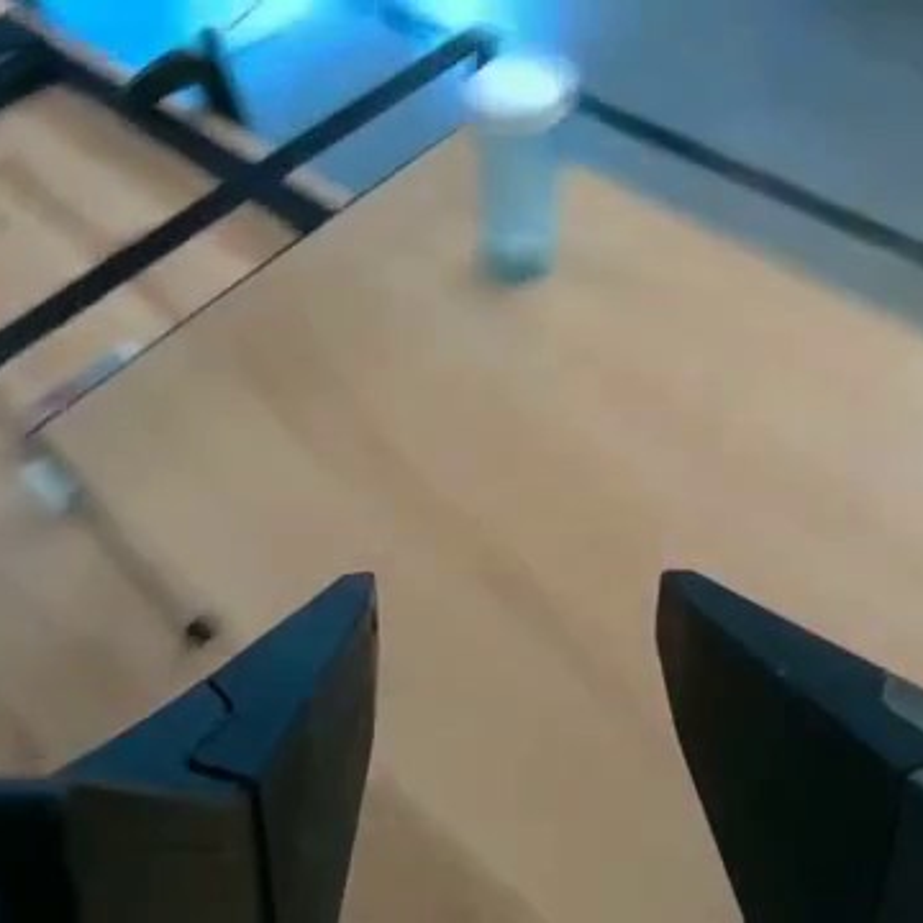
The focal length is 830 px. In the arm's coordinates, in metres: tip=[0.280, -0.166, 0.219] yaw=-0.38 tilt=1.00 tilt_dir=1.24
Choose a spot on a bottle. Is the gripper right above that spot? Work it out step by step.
Bottle: pixel (524, 88)
Going straight down, the gripper lands at: (535, 788)
Offset right in the picture ≈ 0.007 m
Offset up in the picture ≈ 0.159 m
Picture right, in the arm's axes = (cos(yaw), sin(yaw)) = (cos(-0.38), sin(-0.38)) = (0.929, -0.371)
Picture up, in the arm's axes = (-sin(yaw), cos(yaw)) = (0.371, 0.929)
Move = offset right * picture right + offset up * picture up = 0.007 * (0.929, -0.371) + 0.159 * (0.371, 0.929) = (0.065, 0.145) m
Target = tip + move = (0.280, -0.166) + (0.065, 0.145) = (0.345, -0.021) m
Distance to move = sqrt(0.065^2 + 0.145^2) = 0.159 m
Lined up (within 0.02 m)? 0.159 >= 0.02, so no
